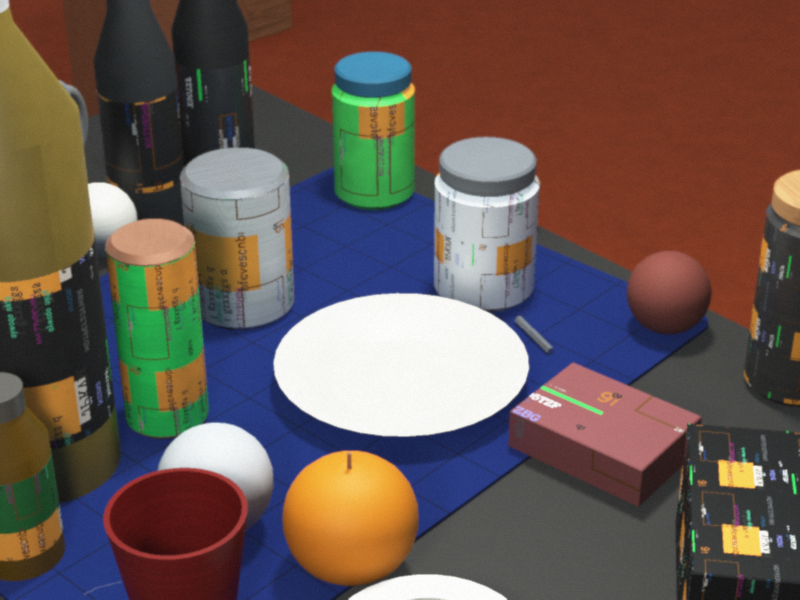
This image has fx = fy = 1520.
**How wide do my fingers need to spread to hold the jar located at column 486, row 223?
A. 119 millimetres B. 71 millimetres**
B. 71 millimetres

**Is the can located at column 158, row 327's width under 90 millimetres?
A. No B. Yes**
B. Yes

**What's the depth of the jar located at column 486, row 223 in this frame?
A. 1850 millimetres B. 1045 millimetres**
B. 1045 millimetres

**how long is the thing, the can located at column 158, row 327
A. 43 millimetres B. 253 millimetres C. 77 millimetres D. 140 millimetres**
D. 140 millimetres

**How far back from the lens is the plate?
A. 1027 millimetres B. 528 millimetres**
A. 1027 millimetres

